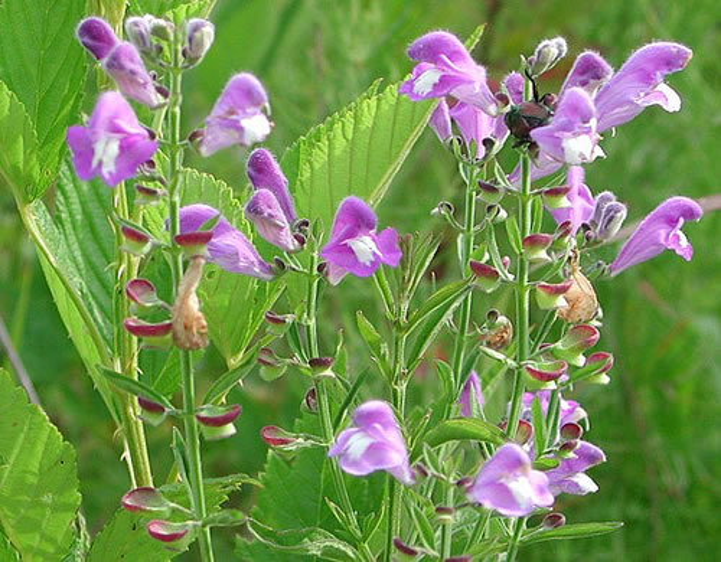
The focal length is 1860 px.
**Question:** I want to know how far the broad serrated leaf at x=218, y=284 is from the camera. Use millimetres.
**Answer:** 434 mm

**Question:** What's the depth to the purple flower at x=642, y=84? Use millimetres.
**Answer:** 438 mm

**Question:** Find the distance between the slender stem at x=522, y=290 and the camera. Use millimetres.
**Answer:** 402 mm

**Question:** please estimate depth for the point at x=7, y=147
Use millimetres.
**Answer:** 416 mm

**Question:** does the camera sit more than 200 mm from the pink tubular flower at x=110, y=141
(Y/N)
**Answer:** Y

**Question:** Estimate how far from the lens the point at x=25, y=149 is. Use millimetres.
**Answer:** 416 mm

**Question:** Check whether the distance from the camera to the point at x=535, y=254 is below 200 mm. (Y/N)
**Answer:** N

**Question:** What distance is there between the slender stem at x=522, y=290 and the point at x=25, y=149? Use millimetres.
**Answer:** 115 mm

